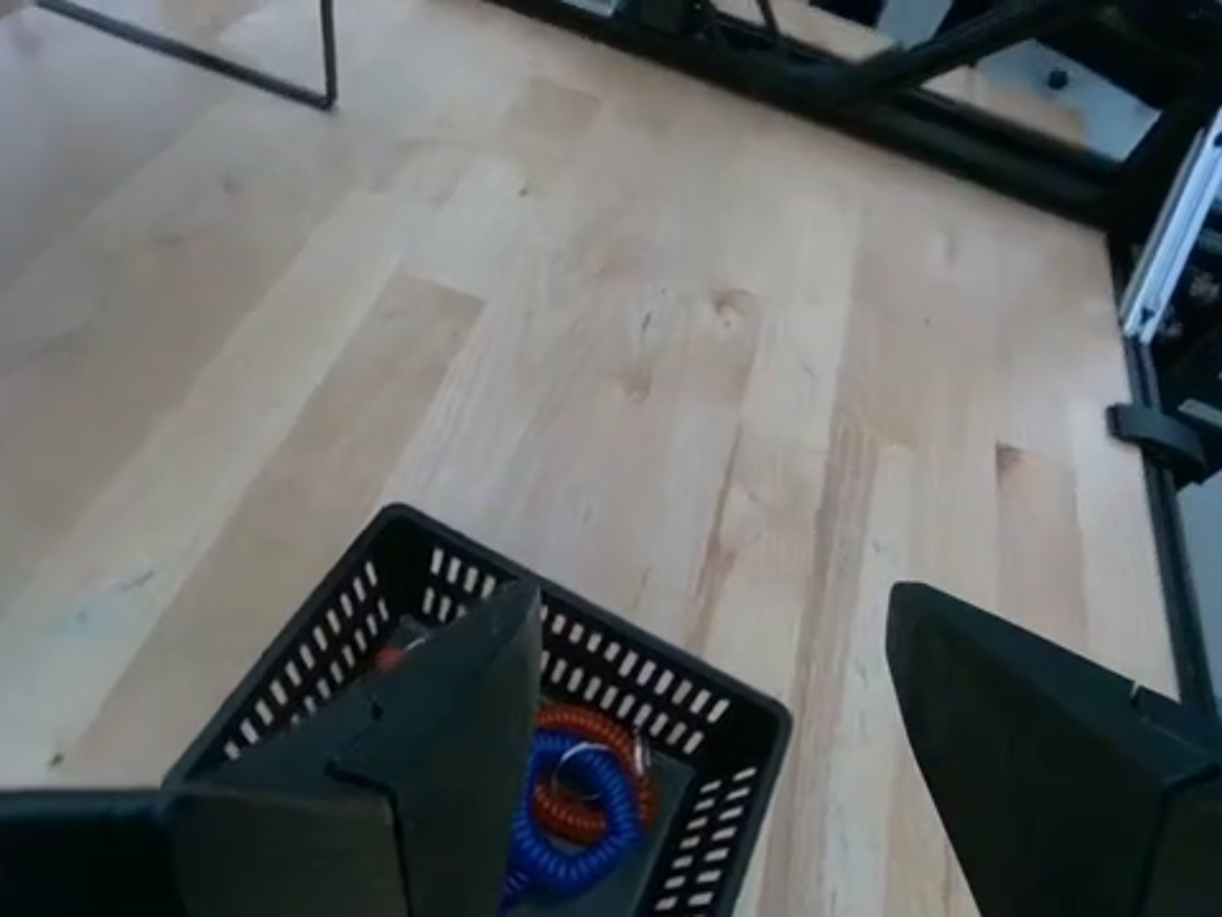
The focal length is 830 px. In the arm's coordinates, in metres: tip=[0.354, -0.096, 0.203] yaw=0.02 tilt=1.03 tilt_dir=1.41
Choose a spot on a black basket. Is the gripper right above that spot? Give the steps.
Black basket: at (411, 574)
Where the gripper would land: (491, 899)
Gap right in the image ≈ -0.043 m
Gap up in the image ≈ 0.101 m
Image right, in the arm's axes = (cos(yaw), sin(yaw)) = (cos(0.02), sin(0.02)) = (1.000, 0.020)
Image up, in the arm's axes = (-sin(yaw), cos(yaw)) = (-0.020, 1.000)
Move = gap right × image right + gap up × image up = -0.043 × (1.000, 0.020) + 0.101 × (-0.020, 1.000) = (-0.045, 0.100) m
Target = tip + move = (0.354, -0.096) + (-0.045, 0.100) = (0.309, 0.004) m
Length of the move = √((-0.045)² + 0.100²) = 0.110 m
Lined up (within 0.02 m)? 0.110 ≥ 0.02, so no
